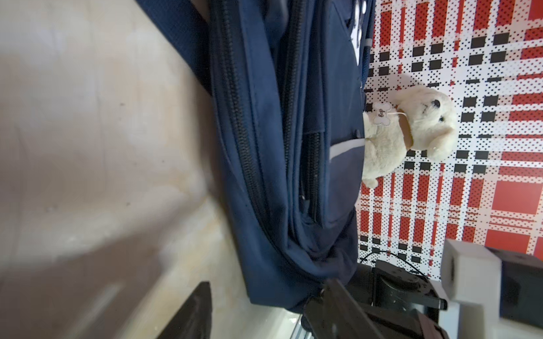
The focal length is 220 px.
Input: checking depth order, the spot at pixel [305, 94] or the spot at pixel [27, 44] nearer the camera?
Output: spot at pixel [27, 44]
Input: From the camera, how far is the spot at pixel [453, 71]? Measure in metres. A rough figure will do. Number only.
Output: 0.49
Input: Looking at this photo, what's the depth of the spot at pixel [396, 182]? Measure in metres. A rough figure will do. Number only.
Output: 0.61
